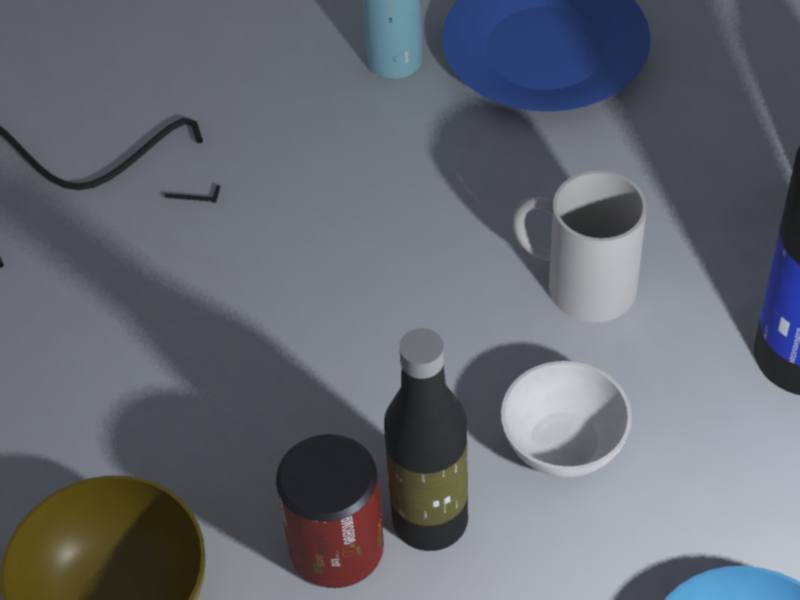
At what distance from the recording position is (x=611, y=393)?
1.34 meters

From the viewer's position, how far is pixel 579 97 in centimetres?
156.1

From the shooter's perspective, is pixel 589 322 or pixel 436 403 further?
pixel 589 322

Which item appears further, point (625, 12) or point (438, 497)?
point (625, 12)

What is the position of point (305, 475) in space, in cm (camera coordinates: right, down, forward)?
(-6.9, 12.7, 121.1)

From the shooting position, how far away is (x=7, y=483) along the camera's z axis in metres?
1.35

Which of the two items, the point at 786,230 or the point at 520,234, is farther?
the point at 520,234

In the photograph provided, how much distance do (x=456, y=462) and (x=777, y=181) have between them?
0.48 meters

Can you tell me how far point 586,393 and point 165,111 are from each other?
0.51 m

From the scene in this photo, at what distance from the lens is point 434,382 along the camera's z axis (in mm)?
1141

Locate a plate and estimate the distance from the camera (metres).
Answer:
(546, 50), 1.615 metres

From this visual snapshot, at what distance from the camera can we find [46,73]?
1.63 meters

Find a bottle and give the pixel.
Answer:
[426,448]

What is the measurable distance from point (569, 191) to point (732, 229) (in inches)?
7.15

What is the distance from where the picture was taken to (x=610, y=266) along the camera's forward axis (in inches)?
53.57

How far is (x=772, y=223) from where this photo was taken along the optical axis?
1478 mm

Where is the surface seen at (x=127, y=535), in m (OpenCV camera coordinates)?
(-0.212, 0.183, 1.297)

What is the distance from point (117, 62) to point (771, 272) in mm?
688

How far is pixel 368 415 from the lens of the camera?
1.37m
